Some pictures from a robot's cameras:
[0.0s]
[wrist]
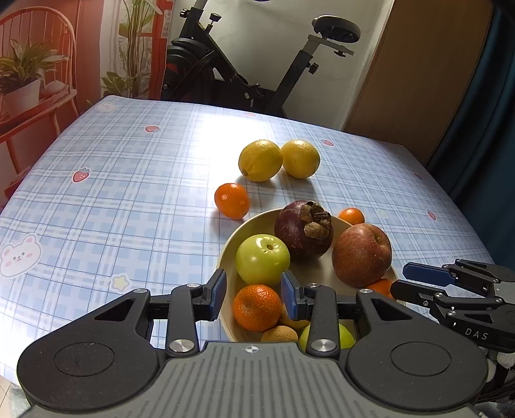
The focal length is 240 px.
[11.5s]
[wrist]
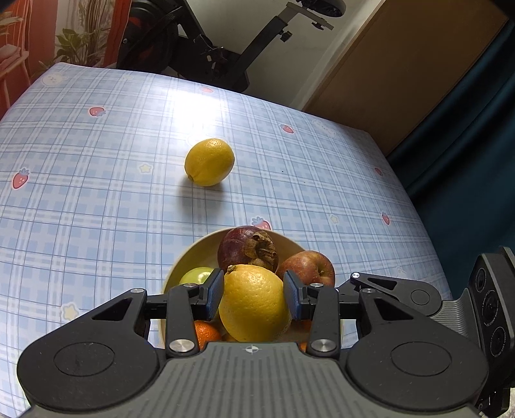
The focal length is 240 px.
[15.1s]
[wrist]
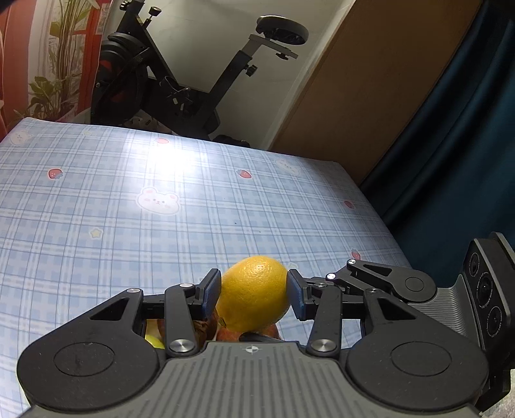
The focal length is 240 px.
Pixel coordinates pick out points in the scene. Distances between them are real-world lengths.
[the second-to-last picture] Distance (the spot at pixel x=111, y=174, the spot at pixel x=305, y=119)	411 mm
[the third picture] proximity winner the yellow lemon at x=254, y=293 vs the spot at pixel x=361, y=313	the spot at pixel x=361, y=313
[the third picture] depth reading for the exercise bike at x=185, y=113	974 mm
